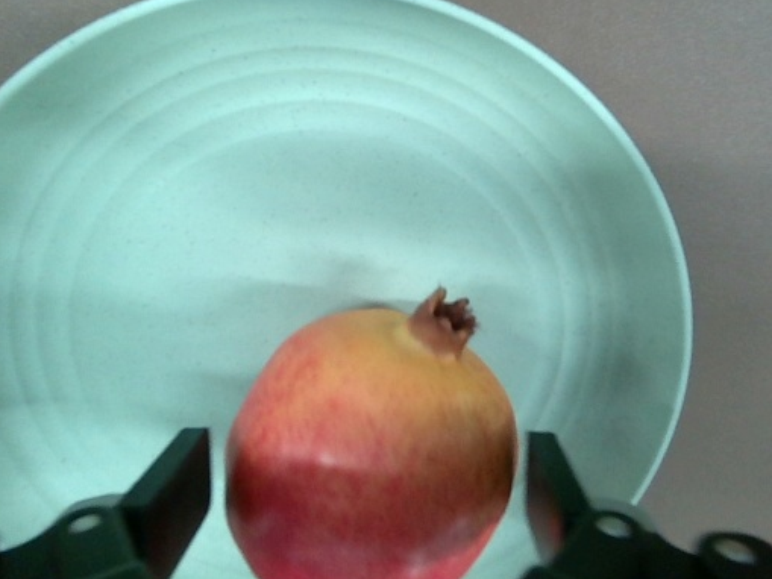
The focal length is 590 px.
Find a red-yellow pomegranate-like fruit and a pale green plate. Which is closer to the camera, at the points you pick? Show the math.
Red-yellow pomegranate-like fruit: pixel (372, 452), depth ≈ 12.7 cm
Pale green plate: pixel (244, 158), depth ≈ 17.1 cm
Compare the depths: 12.7 < 17.1
Closer: red-yellow pomegranate-like fruit
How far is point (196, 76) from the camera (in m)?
0.157
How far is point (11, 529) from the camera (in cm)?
18.3
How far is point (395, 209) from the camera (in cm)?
18.1
